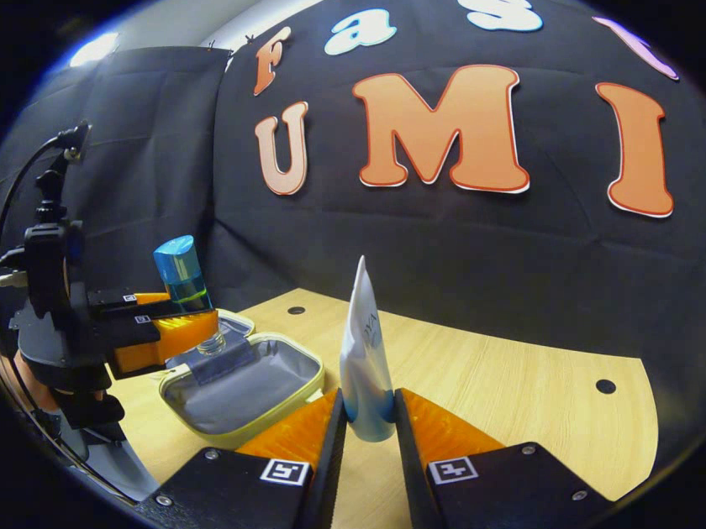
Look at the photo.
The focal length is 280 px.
Checking: how far is the point at (287, 332) from the point at (518, 161) in centimeters?
Answer: 67.3 centimetres.
How far does the point at (266, 405) sit from the point at (348, 380) in centimeters?
Answer: 39.3 centimetres.
Along the viewing direction, how far away is the point at (504, 292) in centimeters?
Answer: 48.8 centimetres.
Report the depth value at the point at (287, 332). (Unit: centimeters)
Answer: 66.1 centimetres.
what depth is the point at (401, 185) at
(Unit: centimeters)
Answer: 53.4 centimetres.
The point at (518, 161) — depth in centimeters?
Answer: 37.3 centimetres.
